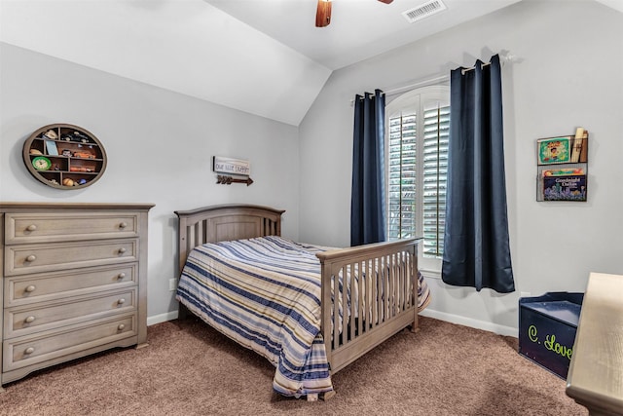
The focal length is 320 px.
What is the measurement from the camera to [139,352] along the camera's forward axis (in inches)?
93.4

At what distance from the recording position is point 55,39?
2.34m

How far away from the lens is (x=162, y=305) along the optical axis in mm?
3018

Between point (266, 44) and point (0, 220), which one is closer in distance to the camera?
point (0, 220)

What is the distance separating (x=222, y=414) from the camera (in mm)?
1664

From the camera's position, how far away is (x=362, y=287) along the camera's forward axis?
2.14 metres

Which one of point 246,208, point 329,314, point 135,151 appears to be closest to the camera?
point 329,314

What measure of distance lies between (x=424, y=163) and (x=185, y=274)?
253 cm

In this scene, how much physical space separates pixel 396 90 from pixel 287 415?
3010mm

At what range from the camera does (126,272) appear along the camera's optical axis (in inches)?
93.0

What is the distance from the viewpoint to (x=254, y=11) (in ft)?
8.80

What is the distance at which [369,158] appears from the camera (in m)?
3.38

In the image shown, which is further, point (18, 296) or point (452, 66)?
point (452, 66)

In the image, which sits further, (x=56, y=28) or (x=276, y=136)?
(x=276, y=136)

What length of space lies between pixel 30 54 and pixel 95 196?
3.61 ft

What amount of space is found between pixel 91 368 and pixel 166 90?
240 centimetres

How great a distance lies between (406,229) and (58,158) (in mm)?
3084

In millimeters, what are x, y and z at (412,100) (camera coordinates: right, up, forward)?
(1029, 1093, 3240)

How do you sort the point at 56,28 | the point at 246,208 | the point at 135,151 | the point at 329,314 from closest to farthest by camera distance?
the point at 329,314 < the point at 56,28 < the point at 135,151 < the point at 246,208

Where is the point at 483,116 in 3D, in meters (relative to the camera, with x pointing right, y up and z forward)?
(1.45, 0.77, 2.68)

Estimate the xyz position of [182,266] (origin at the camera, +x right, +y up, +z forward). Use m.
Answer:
(-1.23, -0.56, 3.02)

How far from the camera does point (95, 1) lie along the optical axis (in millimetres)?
2264

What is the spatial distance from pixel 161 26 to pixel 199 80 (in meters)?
0.61
